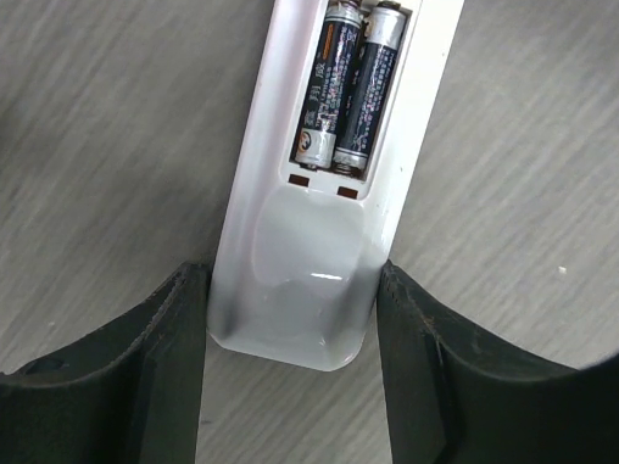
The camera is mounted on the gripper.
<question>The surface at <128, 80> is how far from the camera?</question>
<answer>14.1 cm</answer>
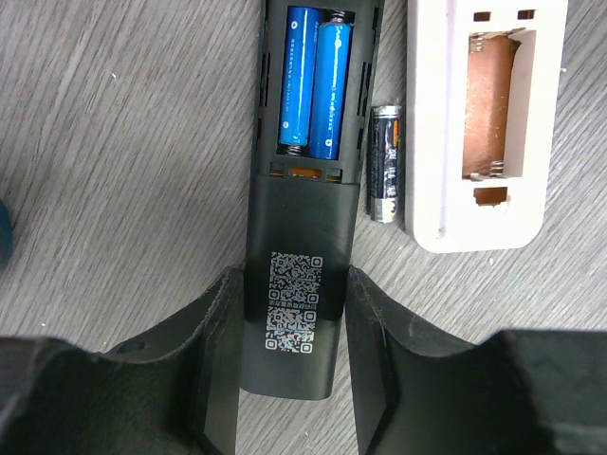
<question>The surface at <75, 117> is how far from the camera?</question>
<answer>13.2 cm</answer>
